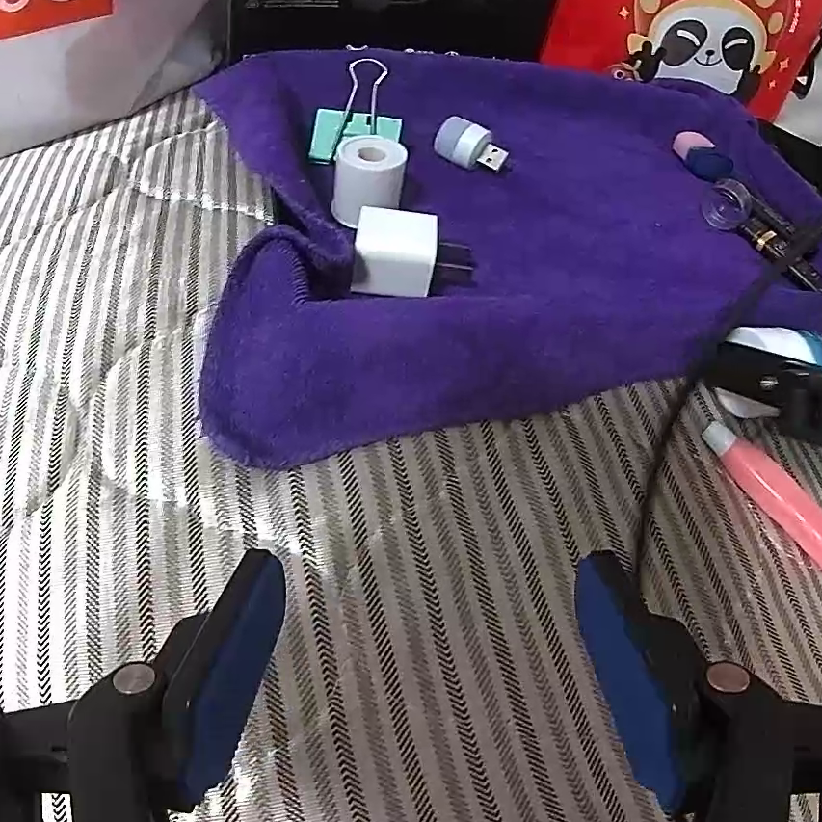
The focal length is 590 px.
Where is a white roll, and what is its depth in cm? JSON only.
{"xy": [368, 180], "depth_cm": 22.1}
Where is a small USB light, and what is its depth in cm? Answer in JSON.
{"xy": [467, 141], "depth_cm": 26.5}
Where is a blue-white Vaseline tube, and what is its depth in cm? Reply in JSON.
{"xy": [814, 347], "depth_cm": 20.2}
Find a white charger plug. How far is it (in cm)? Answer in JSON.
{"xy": [392, 251], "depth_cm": 19.8}
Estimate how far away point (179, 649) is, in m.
0.08
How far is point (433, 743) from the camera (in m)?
0.13
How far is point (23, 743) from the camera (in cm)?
6.0
